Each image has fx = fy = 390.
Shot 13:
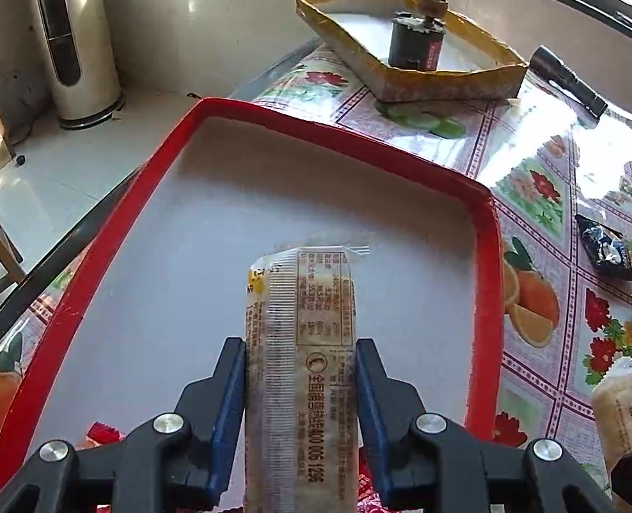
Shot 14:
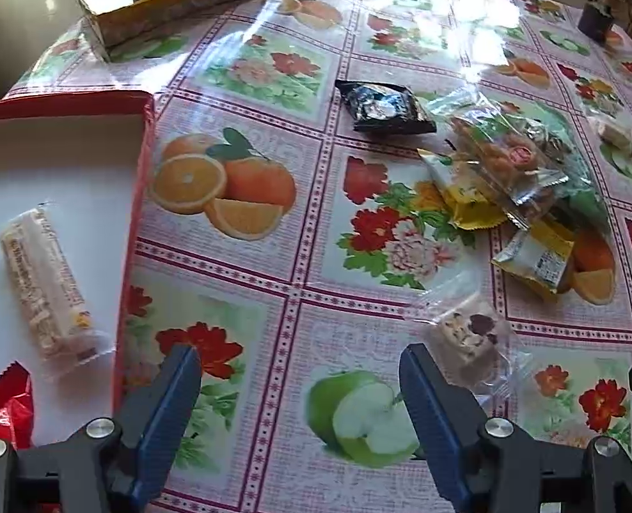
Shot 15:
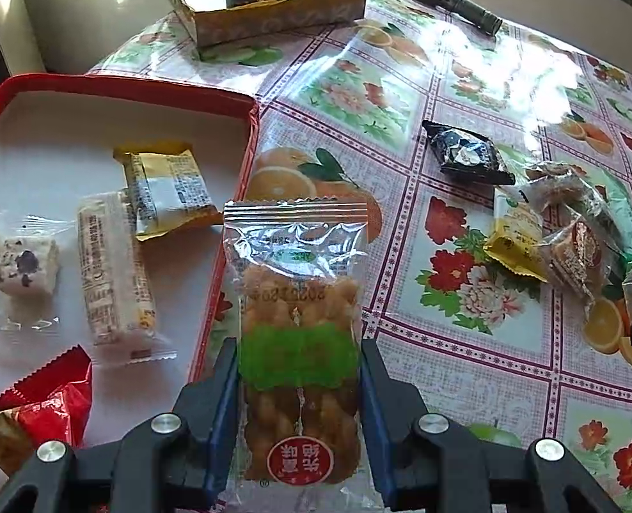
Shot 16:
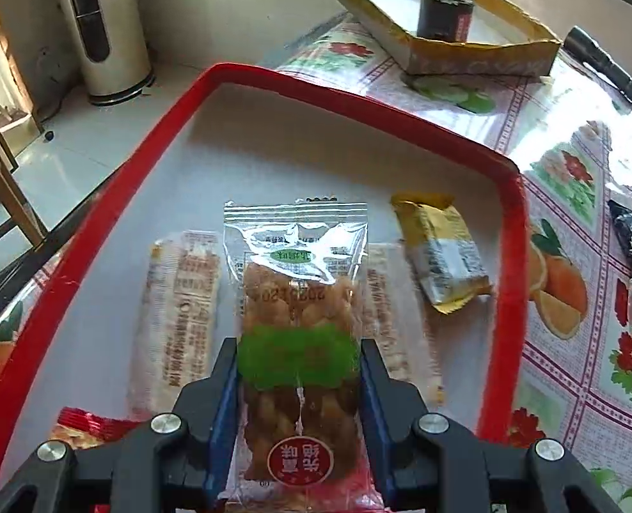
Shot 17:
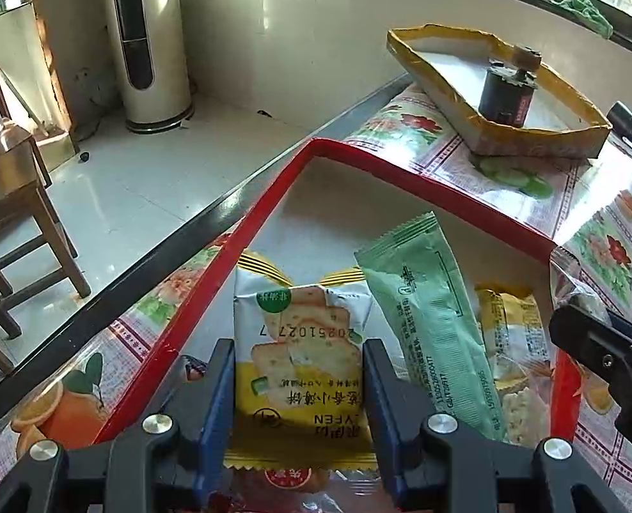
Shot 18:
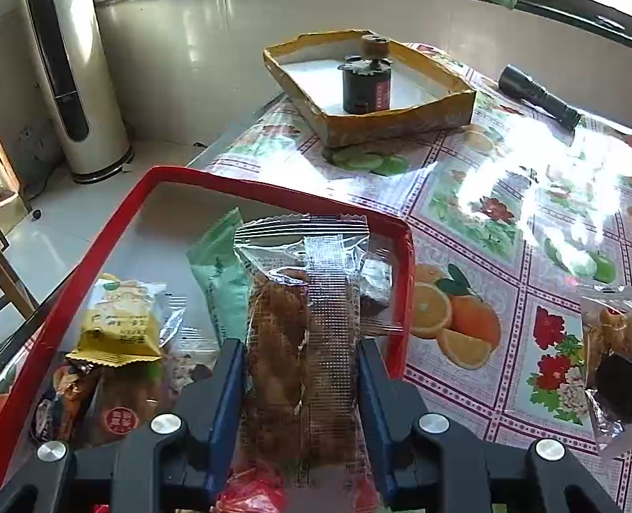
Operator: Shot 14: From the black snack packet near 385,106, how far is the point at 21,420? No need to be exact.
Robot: 293 mm.
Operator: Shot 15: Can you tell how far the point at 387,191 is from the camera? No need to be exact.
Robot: 265 mm.
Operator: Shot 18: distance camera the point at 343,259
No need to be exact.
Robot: 131 mm.
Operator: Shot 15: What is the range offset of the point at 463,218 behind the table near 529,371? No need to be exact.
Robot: 62 mm.
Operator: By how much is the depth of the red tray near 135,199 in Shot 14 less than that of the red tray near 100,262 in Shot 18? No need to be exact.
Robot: 64 mm.
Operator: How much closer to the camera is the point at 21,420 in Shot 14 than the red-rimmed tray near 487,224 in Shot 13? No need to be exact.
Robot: 109 mm.
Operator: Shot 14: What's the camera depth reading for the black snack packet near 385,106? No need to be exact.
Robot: 273 mm.
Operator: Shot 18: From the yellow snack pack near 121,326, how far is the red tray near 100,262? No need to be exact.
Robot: 82 mm.
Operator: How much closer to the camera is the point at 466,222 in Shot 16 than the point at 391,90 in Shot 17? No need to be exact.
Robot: 282 mm.
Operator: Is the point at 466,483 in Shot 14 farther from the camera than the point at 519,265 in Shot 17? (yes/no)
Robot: No.
